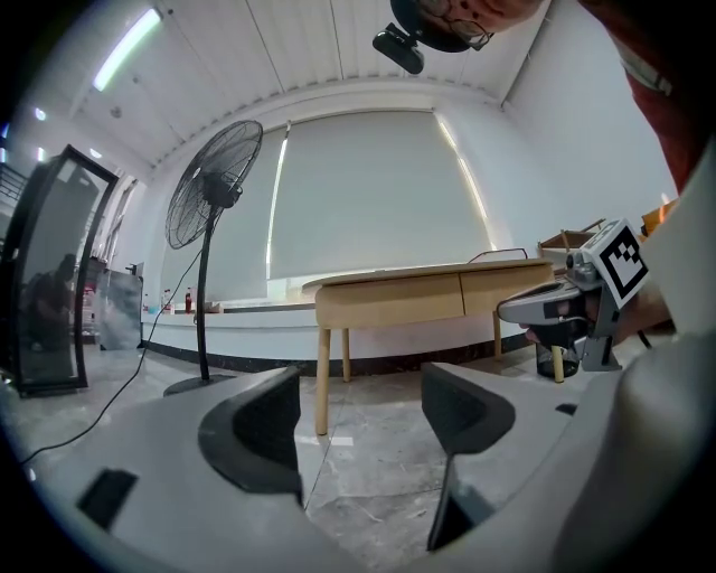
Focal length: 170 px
Input: Quick one: depth of the table at column 392, row 299?
Output: 1.4 feet
Input: Point column 291, row 138 — depth?
Output: 4.8 feet
Input: Identify whichever of point column 435, row 382 and point column 320, row 190 lies farther from the camera.
Output: point column 320, row 190
Input: how far between the table at column 392, row 299 and point column 391, row 166
Output: 4.6 feet
